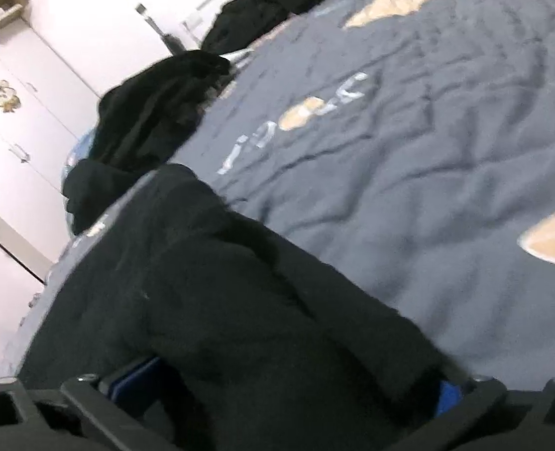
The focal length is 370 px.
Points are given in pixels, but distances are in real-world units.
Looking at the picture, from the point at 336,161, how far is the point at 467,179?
12.0cm

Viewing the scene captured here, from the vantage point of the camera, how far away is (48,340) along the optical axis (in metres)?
0.229

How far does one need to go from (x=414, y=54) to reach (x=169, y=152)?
1.651 feet

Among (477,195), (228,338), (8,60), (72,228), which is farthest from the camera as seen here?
(8,60)

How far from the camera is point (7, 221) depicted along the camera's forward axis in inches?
70.23

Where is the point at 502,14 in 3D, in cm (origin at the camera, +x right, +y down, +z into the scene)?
(23.8, -23.8, 29.9)

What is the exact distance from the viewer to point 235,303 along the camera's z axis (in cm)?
11.7

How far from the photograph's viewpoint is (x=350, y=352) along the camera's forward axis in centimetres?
10.7

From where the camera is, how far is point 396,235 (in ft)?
0.619

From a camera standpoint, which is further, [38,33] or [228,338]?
[38,33]

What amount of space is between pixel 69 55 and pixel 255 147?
2619 millimetres

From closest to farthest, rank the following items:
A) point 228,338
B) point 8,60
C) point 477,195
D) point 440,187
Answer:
point 228,338 → point 477,195 → point 440,187 → point 8,60

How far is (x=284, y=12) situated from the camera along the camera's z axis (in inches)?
49.45

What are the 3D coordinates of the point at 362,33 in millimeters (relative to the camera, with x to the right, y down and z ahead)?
(137, -325, 550)

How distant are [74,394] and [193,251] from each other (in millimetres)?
77

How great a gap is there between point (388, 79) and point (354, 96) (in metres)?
0.041

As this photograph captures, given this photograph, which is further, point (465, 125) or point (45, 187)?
point (45, 187)

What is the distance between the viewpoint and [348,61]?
1.546 ft

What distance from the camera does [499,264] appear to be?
0.135 meters

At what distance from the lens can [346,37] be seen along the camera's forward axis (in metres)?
0.586

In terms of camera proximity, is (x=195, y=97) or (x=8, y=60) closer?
(x=195, y=97)

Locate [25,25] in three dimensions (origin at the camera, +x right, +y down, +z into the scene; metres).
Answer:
(-1.872, -1.574, 1.999)

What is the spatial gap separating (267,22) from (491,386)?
1.471 m
